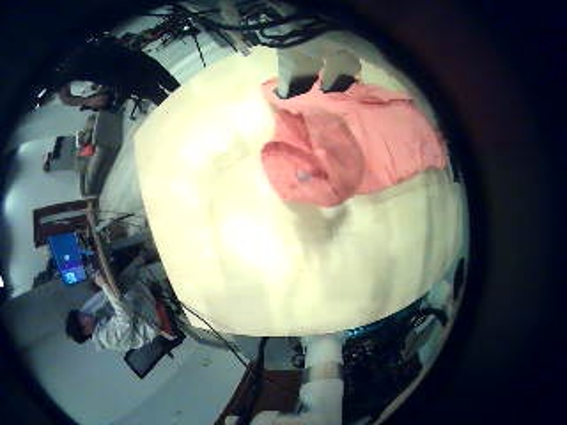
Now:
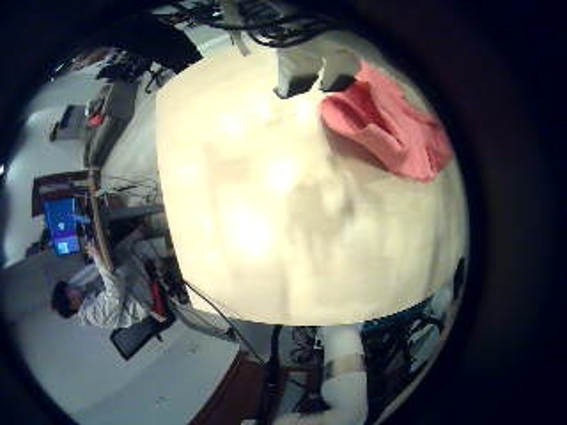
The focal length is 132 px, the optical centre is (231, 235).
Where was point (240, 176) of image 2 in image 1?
[206, 220]
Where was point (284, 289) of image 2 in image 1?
[257, 307]
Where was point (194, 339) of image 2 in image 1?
[206, 353]
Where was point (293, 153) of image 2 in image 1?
[243, 196]
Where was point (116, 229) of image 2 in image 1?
[119, 257]
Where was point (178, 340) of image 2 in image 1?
[190, 356]
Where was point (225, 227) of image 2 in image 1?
[203, 261]
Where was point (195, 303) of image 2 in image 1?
[191, 320]
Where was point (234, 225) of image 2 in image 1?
[209, 259]
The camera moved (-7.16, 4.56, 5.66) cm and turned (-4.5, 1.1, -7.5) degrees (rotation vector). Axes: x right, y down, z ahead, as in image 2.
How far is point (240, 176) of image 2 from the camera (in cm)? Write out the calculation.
In image 1: (206, 220)
Lens distortion: small
With the camera's turn undone = (206, 220) rotated by (4.5, -1.1, 7.5) degrees = (206, 206)
Parallax in x = 206 - 240 = -34 px
Pixels from centre = 206 - 231 = -25 px
Depth = (focal length · move right - pixels from centre · move ahead) / parallax = (132 · (-7.16) - (-25) · 5.66) / (-34) = (-945.12 - (-141.5)) / (-34) = -803.62 / (-34) = 23.6 cm
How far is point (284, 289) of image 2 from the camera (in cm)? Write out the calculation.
In image 1: (257, 307)
Lens distortion: too large to triangulate
Estimated depth ≈ 24.5 cm
